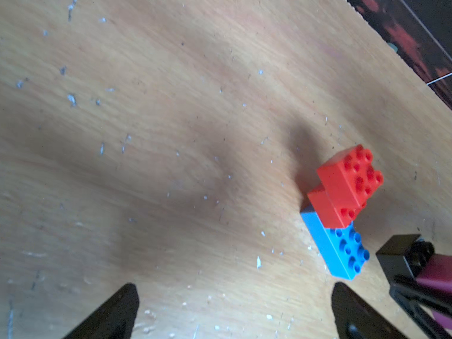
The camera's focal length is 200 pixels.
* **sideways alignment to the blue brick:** right 9.4 cm
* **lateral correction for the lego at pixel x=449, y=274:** right
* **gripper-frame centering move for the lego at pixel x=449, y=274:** right 14.4 cm; down 2.2 cm
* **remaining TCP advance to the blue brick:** 6.7 cm
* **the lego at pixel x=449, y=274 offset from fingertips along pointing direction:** 2.7 cm
